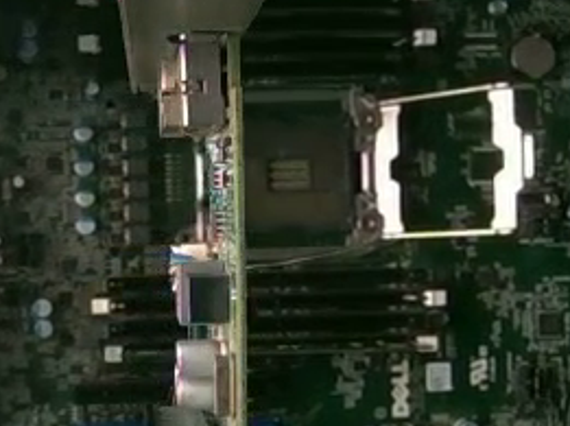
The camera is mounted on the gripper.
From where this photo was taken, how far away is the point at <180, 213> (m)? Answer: Roughly 0.388 m.
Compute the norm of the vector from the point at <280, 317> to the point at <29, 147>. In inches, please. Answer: 5.4 in or so.
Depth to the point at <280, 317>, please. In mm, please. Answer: I'd estimate 392 mm.
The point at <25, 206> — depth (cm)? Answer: Roughly 37.7 cm from the viewpoint.
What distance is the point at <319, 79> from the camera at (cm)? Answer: Roughly 40.3 cm.
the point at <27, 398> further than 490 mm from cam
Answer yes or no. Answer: no
